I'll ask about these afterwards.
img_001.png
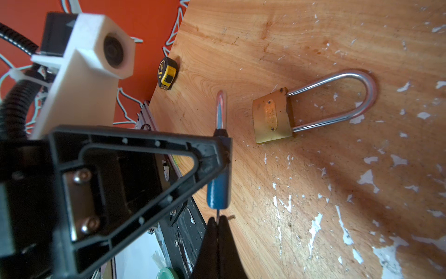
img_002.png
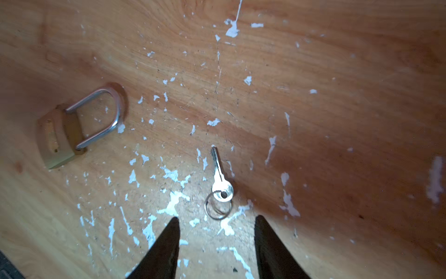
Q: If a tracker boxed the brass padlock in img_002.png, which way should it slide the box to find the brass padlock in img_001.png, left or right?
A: right
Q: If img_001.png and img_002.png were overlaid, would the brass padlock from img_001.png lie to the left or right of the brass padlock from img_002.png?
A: right
